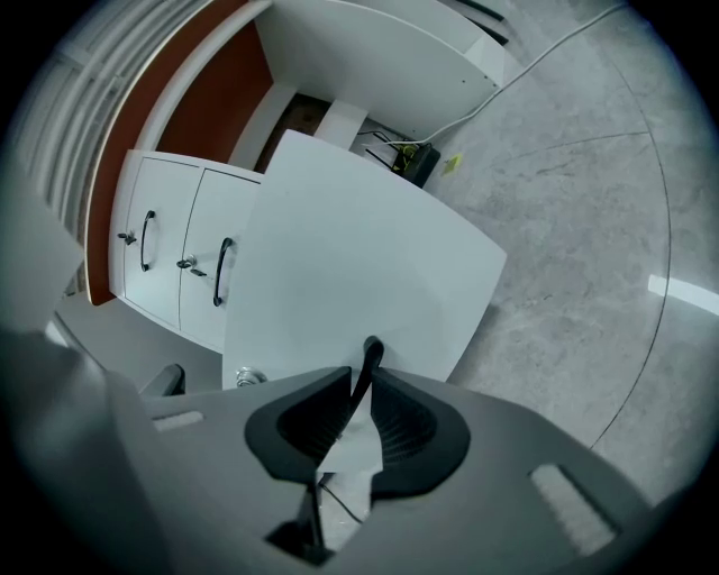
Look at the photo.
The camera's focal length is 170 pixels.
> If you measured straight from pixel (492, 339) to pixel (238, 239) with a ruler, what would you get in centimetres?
Just about 38.7 centimeters.
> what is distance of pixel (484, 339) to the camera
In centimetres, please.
Maybe 19.0 centimeters.
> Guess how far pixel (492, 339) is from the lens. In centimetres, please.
It's roughly 18.0 centimeters from the lens.
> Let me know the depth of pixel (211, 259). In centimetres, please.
Estimated at 22.2 centimeters.
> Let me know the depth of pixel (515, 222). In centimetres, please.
About 18.8 centimeters from the camera.
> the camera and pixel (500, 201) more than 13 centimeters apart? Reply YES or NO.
YES.
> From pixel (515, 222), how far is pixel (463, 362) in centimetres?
Roughly 21.5 centimeters in a straight line.
